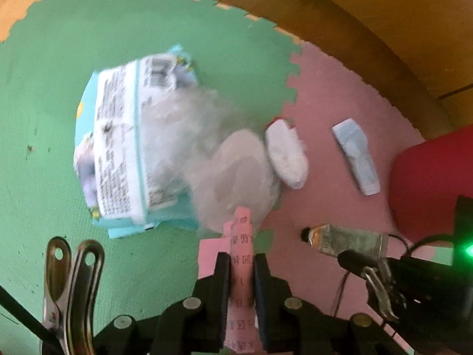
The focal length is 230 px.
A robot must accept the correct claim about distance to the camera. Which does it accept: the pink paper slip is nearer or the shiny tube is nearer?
The pink paper slip is nearer
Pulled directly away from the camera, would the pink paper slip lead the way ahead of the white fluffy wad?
No
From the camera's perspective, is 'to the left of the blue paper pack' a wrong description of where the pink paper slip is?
Yes
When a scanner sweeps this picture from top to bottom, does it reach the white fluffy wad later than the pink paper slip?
No
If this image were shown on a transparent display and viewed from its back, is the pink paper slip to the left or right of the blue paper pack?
Left
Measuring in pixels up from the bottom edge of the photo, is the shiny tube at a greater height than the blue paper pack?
No
